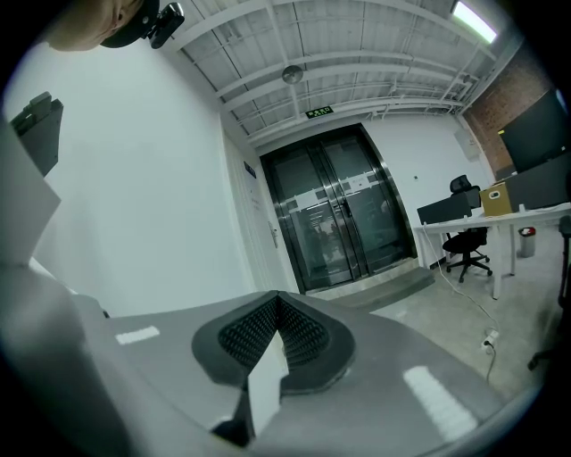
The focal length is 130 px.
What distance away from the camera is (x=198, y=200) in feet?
1.90

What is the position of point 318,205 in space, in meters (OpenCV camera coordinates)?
(0.523, -0.304, 2.040)

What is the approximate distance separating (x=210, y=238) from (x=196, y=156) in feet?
1.55

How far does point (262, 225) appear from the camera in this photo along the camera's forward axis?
1421 millimetres

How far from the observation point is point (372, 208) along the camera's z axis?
1.84 m

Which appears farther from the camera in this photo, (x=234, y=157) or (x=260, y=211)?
(x=260, y=211)

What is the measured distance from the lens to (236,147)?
1329mm

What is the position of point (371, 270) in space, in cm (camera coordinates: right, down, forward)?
(132.4, 68.1, 177.4)

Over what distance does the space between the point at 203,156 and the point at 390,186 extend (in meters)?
2.38

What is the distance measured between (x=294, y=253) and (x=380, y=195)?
1.64 metres

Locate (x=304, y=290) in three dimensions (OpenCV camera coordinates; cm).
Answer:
(31.0, 100.2, 192.3)

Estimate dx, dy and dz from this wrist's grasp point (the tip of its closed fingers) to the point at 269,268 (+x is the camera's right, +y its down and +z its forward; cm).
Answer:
(-13.2, 35.7, 113.1)

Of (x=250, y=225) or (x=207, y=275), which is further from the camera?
(x=250, y=225)

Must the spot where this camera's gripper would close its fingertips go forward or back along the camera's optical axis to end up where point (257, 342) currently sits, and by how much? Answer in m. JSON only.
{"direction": "back", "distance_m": 0.033}

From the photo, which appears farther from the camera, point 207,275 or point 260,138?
point 260,138

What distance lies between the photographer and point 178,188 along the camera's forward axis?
1.550ft

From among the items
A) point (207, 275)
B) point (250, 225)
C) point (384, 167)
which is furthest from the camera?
point (384, 167)

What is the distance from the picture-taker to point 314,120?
67.90 inches

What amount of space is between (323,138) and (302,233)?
168.2 centimetres

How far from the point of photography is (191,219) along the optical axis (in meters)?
0.51

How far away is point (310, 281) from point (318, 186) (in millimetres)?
1515

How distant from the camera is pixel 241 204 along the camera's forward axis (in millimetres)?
1074

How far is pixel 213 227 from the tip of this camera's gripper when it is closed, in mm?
639

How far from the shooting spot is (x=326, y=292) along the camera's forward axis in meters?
1.82

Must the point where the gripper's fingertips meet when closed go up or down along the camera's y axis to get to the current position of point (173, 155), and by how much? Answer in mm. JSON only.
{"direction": "up", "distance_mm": 367}

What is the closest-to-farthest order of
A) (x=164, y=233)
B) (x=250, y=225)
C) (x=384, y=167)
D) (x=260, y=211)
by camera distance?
(x=164, y=233) → (x=250, y=225) → (x=260, y=211) → (x=384, y=167)

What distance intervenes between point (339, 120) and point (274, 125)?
3.970ft
